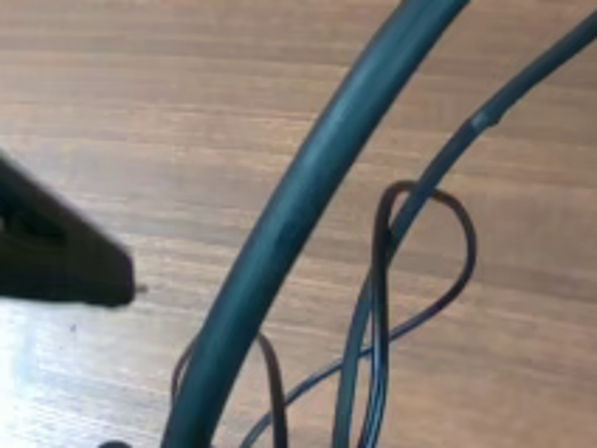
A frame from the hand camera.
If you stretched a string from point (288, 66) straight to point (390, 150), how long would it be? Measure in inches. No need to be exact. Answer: 4
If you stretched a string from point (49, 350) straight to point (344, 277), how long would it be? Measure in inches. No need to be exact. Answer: 7
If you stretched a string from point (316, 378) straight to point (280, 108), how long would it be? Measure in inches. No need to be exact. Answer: 7
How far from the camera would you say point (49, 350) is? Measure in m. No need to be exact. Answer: 0.51
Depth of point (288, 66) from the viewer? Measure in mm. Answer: 586
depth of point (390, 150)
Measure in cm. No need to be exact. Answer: 54
